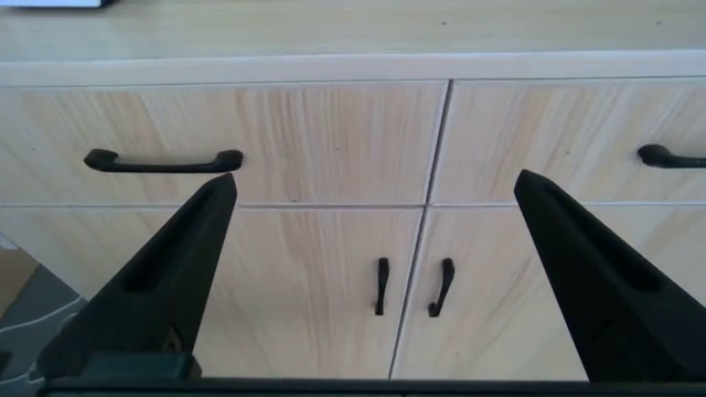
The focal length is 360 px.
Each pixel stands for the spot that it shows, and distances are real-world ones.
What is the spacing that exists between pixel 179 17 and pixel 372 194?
221 mm

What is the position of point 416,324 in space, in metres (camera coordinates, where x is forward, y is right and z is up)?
(0.566, 0.106, -0.199)

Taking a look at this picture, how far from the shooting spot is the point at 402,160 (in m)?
0.312

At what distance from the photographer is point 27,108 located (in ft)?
0.869

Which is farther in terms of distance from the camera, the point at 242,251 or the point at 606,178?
the point at 242,251

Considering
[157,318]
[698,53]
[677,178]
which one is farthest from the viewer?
[677,178]

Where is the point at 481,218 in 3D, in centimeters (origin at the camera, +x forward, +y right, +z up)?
(37.9, 13.9, -2.2)

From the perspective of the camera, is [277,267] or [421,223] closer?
[421,223]

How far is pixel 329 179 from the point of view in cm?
32.9

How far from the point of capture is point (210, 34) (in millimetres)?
270

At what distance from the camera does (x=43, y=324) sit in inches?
43.24

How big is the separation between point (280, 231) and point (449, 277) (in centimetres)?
20.6

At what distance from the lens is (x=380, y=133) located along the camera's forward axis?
0.287 meters

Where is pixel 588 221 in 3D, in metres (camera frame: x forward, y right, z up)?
(0.096, 0.064, -0.006)

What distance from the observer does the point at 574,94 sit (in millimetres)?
257

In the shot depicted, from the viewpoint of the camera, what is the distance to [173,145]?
0.293m

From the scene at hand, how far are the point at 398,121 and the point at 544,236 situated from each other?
0.611 feet

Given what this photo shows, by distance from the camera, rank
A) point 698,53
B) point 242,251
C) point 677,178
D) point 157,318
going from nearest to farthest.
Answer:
point 157,318, point 698,53, point 677,178, point 242,251

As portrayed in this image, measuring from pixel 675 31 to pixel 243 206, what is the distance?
37.1 cm

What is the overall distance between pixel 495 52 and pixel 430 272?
0.290 meters

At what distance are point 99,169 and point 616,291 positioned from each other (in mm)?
352

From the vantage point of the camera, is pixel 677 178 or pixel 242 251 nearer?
pixel 677 178

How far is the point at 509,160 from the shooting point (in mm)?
317
